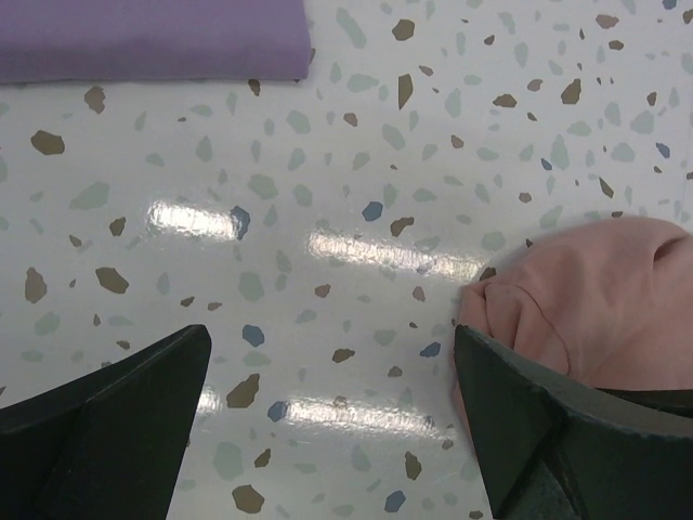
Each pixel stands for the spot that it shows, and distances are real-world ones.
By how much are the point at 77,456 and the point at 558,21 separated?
0.396 metres

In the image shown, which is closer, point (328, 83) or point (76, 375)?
point (76, 375)

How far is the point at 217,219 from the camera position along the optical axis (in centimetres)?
27.0

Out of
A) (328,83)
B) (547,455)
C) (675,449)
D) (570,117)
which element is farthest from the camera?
(570,117)

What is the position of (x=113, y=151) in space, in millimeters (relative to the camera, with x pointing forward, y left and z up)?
(261, 150, 70)

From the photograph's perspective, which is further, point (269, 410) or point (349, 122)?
point (349, 122)

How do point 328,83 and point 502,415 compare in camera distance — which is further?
point 328,83

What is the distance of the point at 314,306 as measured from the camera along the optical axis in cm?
27.8

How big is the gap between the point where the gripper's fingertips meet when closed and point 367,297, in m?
0.138

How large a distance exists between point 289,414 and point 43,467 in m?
0.214

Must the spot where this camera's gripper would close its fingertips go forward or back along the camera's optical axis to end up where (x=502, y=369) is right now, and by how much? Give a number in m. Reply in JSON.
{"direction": "back", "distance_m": 0.047}

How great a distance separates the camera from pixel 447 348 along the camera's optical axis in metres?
0.294

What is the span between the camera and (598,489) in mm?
63

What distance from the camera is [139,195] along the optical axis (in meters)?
0.262

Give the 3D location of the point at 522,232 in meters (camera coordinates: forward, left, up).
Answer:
(0.310, -0.124, 0.023)

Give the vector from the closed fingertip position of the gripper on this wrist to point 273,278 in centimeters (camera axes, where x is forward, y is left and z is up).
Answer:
(12.6, 4.4, 1.4)

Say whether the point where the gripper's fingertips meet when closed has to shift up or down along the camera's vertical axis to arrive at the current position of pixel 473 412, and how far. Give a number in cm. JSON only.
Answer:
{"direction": "down", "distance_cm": 2.0}

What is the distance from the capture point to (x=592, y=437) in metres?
0.065

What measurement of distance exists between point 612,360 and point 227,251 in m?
0.255

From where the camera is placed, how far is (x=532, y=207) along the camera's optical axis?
1.025ft

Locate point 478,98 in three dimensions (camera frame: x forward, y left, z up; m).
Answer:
(0.309, -0.092, 0.122)

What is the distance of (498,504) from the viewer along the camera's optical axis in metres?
0.105

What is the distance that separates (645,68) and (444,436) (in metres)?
0.331

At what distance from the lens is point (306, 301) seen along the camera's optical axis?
278mm

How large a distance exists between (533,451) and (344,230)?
0.701 ft

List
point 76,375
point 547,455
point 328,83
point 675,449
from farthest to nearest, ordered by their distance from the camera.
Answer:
1. point 328,83
2. point 76,375
3. point 547,455
4. point 675,449

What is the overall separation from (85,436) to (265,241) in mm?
203
